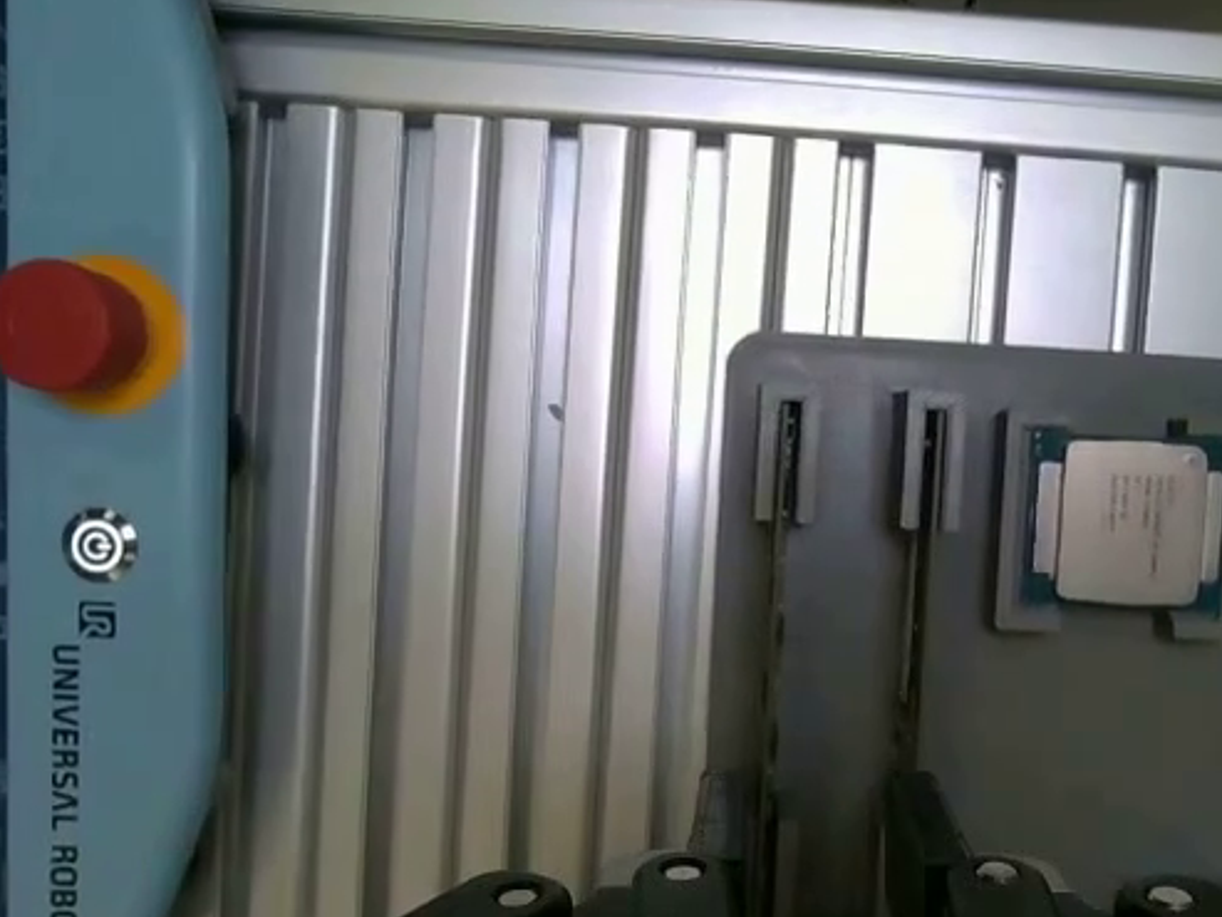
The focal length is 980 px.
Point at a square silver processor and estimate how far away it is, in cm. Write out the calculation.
Location: (1124, 531)
Opposite edges: (1037, 524), (1208, 524)
Size in pixels = 1208 − 1037 = 171 px
True size ≈ 4.5 cm
Depth = focal length × true size / size in pixels = 980 × 4.5 / 171 = 25.8 cm
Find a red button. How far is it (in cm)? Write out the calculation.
Location: (60, 325)
Opposite edges: (65, 261), (65, 392)
Size in pixels = 392 − 261 = 131 px
True size ≈ 2.8 cm
Depth = focal length × true size / size in pixels = 980 × 2.8 / 131 = 20.9 cm
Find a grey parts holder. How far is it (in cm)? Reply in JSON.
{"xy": [1119, 752], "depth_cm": 26.7}
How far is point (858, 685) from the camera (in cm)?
26.6
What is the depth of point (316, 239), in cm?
26.8
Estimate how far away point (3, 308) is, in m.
0.207
